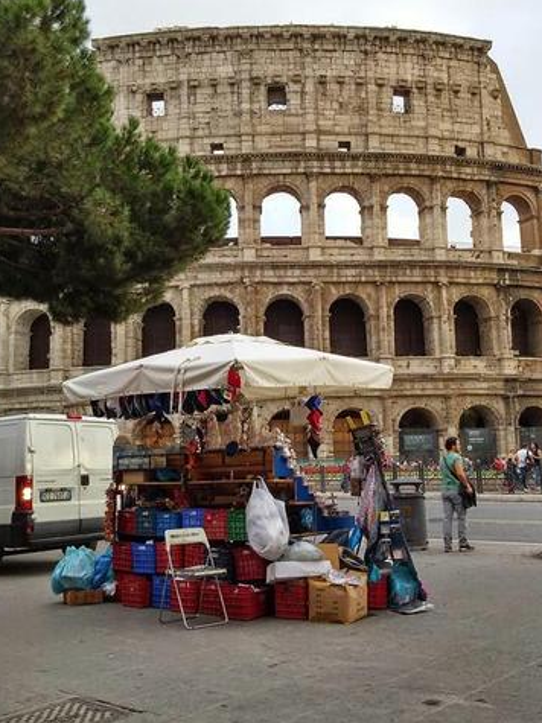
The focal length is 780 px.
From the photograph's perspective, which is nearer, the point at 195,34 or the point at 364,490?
the point at 364,490

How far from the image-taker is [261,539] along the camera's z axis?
7.06m

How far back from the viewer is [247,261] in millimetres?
33325

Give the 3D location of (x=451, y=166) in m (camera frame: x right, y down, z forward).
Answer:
(8.12, -8.78, 34.85)

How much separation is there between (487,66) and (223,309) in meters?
17.5

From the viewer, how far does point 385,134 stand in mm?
35140

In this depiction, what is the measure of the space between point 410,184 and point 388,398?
31.9 feet

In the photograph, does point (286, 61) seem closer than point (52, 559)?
No

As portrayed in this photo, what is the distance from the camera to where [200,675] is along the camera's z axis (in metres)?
5.32

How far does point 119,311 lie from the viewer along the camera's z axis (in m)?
11.6

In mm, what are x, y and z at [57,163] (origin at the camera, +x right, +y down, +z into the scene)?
(-2751, -2548, 10049)

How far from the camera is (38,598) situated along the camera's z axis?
889 centimetres

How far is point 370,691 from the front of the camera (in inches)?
187

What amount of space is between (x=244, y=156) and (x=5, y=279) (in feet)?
78.6

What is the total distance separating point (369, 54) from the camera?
35516mm

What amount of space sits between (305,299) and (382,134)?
28.2 feet

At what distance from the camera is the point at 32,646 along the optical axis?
21.3 feet

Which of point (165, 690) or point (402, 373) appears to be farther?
point (402, 373)

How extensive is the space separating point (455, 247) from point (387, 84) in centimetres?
813

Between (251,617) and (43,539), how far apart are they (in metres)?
4.86

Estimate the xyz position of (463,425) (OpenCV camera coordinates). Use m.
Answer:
(8.60, 2.85, 34.84)

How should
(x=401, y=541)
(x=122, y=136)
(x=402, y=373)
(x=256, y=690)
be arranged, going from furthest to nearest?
(x=402, y=373), (x=122, y=136), (x=401, y=541), (x=256, y=690)

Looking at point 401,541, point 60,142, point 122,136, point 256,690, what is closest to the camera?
point 256,690
